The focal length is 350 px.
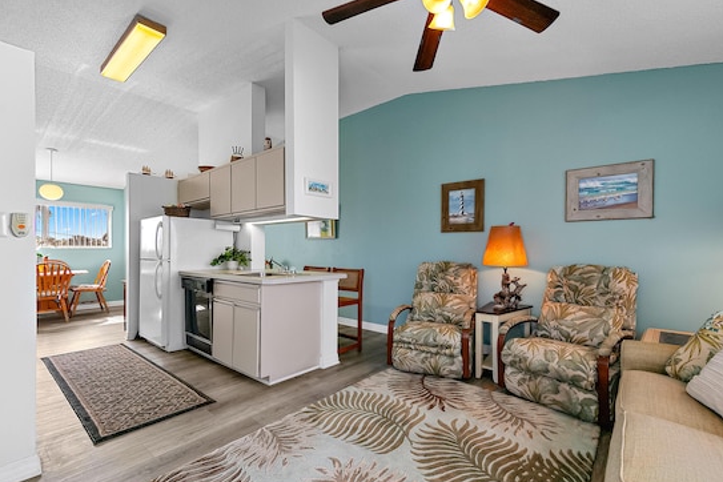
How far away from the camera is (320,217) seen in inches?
123

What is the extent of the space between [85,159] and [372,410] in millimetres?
5999

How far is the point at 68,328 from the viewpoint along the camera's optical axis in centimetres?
493

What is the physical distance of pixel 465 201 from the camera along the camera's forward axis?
374 centimetres

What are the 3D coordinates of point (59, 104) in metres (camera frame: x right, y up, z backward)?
(-3.36, 1.51, -3.98)

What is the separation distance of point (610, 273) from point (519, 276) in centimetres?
80

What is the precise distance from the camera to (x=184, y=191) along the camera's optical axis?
4479 millimetres

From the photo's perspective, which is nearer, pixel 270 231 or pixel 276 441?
pixel 276 441

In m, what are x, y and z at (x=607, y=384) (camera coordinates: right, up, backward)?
(1.53, -0.89, -2.09)

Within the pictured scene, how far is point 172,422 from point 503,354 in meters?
2.33

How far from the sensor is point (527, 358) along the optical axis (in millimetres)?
2403

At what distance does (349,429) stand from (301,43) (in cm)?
291

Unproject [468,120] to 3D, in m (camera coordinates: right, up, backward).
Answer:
(1.15, 1.29, -3.75)

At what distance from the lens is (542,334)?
2708mm

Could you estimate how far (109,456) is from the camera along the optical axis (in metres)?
1.88

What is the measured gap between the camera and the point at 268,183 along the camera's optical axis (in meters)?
3.20

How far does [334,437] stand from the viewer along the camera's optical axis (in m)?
2.03

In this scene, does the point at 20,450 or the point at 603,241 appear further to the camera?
the point at 603,241

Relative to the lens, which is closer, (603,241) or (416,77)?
(603,241)

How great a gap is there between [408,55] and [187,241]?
2.91m

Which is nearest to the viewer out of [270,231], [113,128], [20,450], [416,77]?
[20,450]

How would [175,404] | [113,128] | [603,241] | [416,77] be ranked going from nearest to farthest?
[175,404], [603,241], [416,77], [113,128]

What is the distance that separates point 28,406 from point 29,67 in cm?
167
